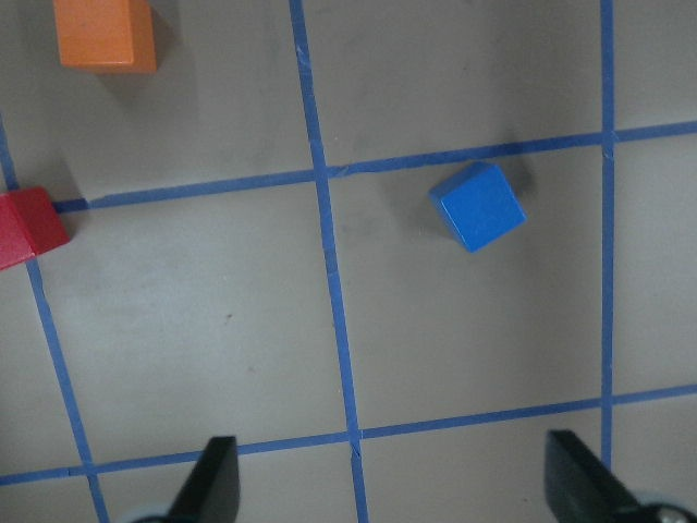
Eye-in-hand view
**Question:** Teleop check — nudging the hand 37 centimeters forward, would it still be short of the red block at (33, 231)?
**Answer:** No.

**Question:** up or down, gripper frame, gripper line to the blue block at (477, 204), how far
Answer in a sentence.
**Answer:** In end-effector coordinates, the vertical delta from the gripper's pointing axis to the blue block at (477, 204) is 7.6 centimeters up.

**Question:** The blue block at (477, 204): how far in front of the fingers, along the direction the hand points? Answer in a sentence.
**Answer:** The fingertips would draw even with the blue block at (477, 204) after a forward move of 22.3 centimeters.

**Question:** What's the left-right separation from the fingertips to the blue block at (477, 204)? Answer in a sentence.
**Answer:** For the fingers to line up with the blue block at (477, 204), the hand should shift 8.1 centimeters to the right.

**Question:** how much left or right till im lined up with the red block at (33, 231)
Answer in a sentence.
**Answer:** The TCP must translate sideways to align with the red block at (33, 231), by 24.6 centimeters to the left.

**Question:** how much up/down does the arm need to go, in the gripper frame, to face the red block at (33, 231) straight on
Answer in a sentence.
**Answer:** Aligning the fingers with the red block at (33, 231), as seen in the wrist camera, takes a vertical move of 5.6 centimeters up.

